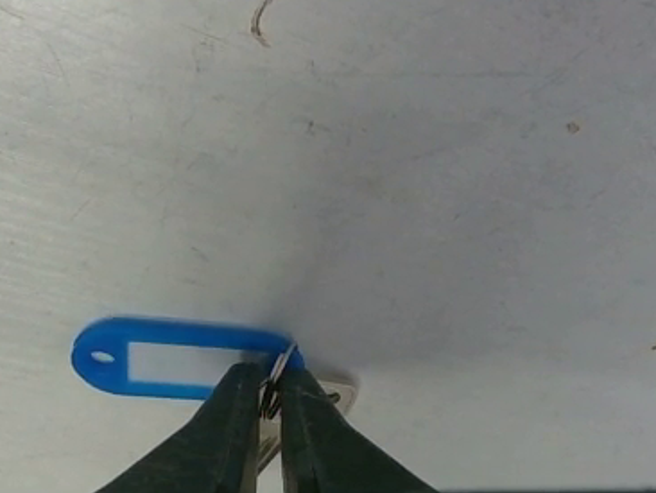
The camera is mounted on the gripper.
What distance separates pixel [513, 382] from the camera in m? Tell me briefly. Close to 0.163 meters.
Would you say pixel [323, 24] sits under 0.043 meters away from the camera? no
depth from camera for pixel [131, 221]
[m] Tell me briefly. Approximately 0.125 meters.
